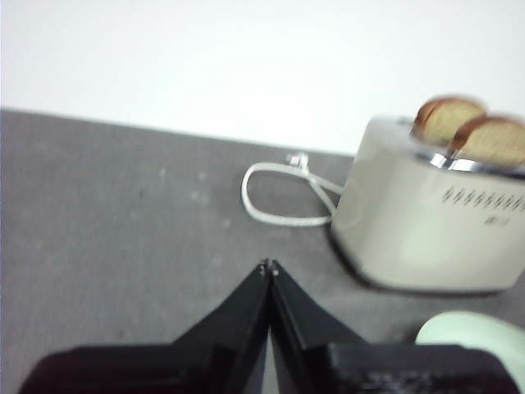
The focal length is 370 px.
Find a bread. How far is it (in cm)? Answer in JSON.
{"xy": [493, 139], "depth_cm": 40.4}
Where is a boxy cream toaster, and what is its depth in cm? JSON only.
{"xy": [427, 221], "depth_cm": 40.5}
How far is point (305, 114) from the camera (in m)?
0.846
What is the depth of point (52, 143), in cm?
62.1
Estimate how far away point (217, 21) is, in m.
0.707
